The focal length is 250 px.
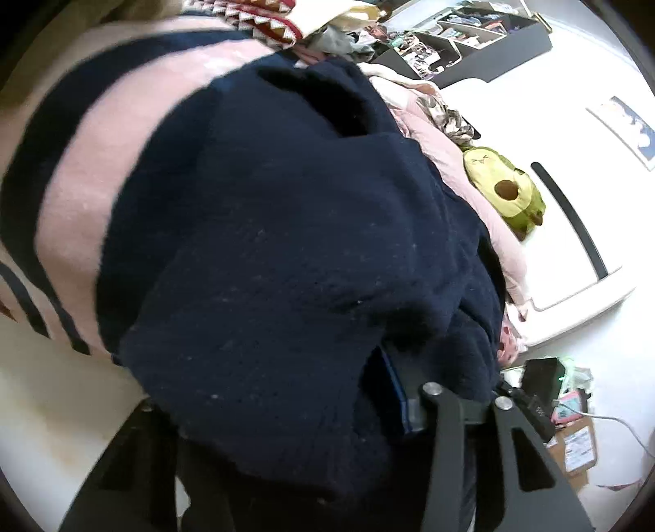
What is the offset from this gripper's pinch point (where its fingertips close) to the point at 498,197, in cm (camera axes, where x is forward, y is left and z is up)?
(47.1, -52.7, 27.5)

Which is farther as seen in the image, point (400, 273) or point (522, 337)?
point (522, 337)

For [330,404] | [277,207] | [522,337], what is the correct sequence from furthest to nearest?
[522,337] > [277,207] > [330,404]

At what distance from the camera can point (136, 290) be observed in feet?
0.244

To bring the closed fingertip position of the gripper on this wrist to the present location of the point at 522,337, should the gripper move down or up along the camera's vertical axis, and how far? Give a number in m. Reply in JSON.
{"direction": "down", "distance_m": 0.136}

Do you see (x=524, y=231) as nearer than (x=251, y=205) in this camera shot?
No

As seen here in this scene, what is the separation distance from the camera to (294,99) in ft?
0.437

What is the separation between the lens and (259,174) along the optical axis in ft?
0.287

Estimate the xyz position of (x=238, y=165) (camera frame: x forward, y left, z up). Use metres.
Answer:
(0.086, 0.033, 0.043)

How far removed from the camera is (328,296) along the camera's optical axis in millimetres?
80

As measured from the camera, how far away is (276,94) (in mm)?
120

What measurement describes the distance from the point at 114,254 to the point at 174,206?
0.099 feet

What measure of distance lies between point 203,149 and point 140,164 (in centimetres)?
2.6

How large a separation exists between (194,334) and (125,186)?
0.060 meters

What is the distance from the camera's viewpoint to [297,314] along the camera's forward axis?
0.074 metres

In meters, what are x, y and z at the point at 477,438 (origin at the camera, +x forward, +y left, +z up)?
(0.062, -0.054, -0.057)

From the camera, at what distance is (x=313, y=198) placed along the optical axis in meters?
0.091

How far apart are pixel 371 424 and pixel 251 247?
0.069m

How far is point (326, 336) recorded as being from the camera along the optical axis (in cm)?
7.6

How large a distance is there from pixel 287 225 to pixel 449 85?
5.867 feet

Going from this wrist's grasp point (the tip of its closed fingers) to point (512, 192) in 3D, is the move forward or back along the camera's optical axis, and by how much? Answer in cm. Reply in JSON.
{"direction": "forward", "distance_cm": 45.1}

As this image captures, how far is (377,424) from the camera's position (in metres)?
0.071

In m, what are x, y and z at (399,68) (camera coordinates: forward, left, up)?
(1.050, -0.439, 1.226)

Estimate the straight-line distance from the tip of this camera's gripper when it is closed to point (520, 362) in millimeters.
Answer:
803

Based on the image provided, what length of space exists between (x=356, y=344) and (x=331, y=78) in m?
0.185

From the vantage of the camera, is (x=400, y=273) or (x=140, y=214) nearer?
(x=140, y=214)

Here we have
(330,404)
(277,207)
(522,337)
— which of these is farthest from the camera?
(522,337)
